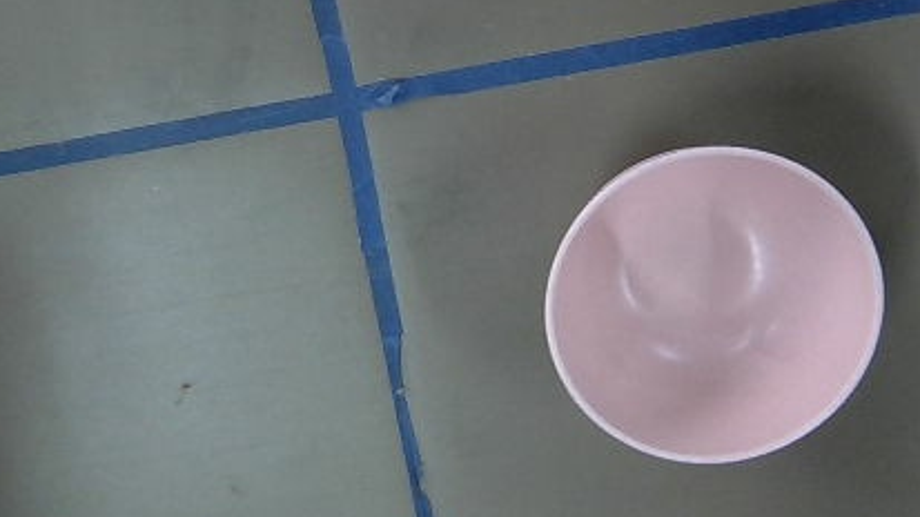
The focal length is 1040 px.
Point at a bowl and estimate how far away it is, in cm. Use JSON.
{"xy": [713, 310], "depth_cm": 41.5}
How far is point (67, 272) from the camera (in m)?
0.427
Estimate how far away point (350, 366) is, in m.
0.433
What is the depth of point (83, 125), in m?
0.411
